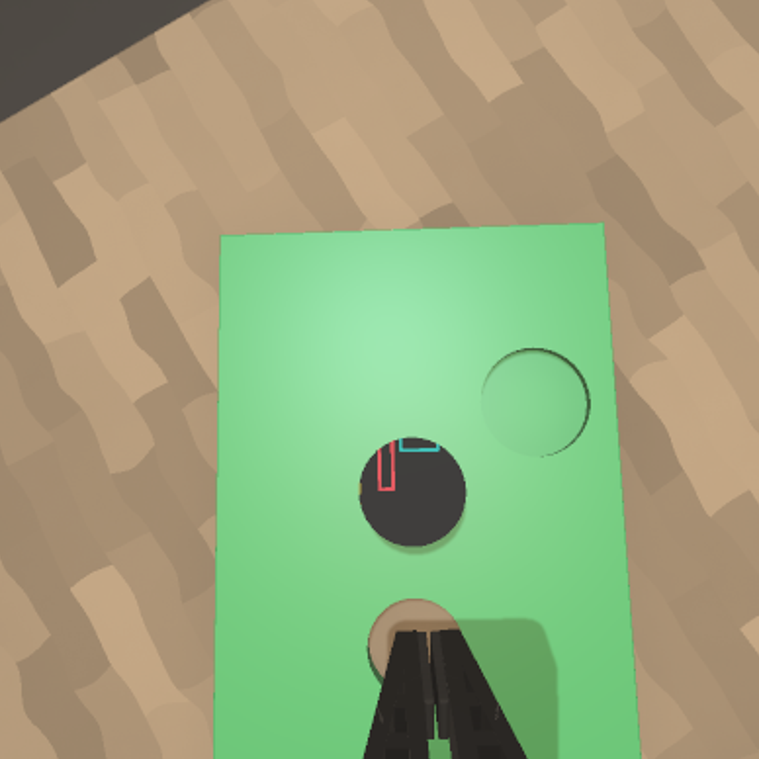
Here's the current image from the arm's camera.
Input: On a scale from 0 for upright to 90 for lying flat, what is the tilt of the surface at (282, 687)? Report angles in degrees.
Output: 90 degrees
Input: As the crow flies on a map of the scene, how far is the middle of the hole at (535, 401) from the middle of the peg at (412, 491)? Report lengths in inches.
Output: 2.1in
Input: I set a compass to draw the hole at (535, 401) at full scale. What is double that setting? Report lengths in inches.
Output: 1.5in
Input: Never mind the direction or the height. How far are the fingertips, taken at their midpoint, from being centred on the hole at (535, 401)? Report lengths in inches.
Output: 2.8in
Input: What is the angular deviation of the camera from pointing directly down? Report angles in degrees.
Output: 6 degrees
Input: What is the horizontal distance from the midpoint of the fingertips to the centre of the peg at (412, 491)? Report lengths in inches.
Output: 1.0in
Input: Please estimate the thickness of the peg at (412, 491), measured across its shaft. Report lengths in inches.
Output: 1.4in
